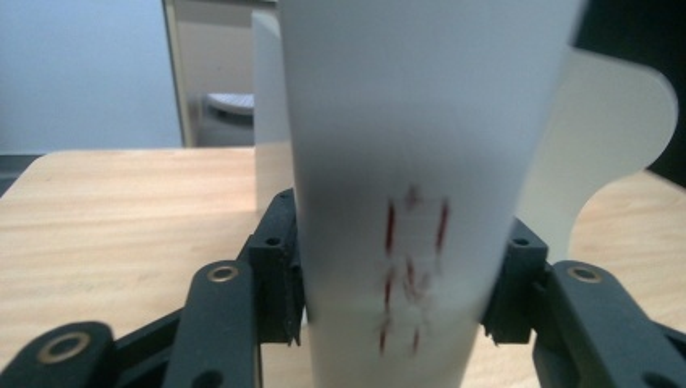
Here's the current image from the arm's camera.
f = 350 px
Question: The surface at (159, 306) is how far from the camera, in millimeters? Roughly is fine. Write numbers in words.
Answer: two hundred thirty-four millimetres

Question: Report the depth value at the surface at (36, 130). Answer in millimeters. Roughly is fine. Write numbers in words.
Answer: one thousand two hundred forty-one millimetres

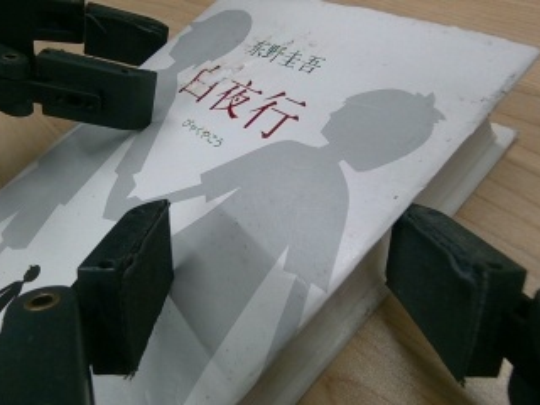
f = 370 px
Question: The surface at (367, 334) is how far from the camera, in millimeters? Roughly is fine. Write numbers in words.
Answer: one hundred eighteen millimetres

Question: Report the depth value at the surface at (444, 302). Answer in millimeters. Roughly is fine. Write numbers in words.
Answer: seventy-one millimetres

